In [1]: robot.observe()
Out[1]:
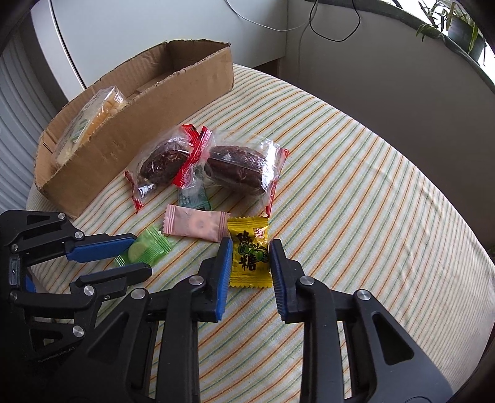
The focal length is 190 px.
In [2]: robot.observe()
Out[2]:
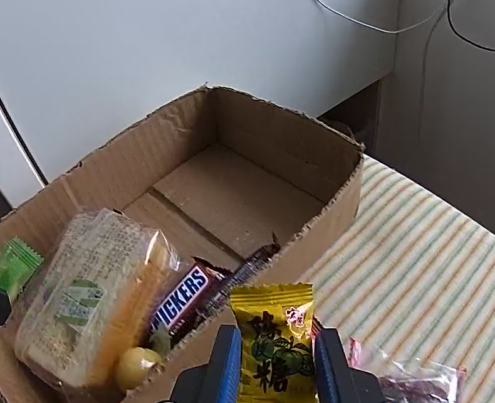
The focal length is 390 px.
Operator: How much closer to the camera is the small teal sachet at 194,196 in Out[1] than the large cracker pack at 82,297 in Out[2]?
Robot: 6 cm
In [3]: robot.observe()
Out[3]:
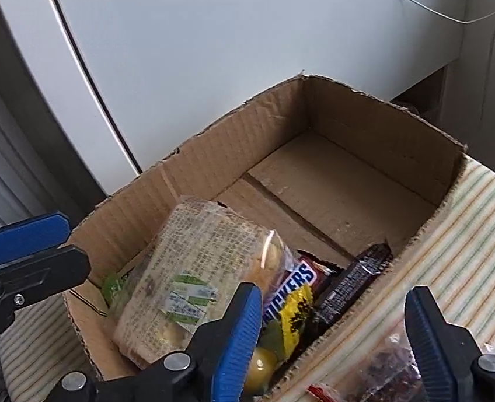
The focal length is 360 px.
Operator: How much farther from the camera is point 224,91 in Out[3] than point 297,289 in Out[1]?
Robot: 29 cm
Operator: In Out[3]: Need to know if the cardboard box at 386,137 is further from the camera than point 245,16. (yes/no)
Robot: no
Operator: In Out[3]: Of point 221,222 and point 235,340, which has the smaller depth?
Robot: point 235,340
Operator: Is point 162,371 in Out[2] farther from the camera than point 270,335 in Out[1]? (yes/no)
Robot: yes
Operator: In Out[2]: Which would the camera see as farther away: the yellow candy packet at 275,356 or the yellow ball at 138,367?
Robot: the yellow ball
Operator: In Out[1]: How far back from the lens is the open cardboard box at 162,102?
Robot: about 15 cm
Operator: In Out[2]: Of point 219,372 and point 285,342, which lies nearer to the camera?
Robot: point 219,372
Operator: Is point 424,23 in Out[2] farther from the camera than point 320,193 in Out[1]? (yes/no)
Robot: yes
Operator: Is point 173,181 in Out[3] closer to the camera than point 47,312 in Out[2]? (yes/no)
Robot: no
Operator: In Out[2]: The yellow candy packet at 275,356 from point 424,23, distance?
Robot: about 63 cm
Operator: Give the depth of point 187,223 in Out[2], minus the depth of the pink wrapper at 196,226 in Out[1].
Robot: 17 cm
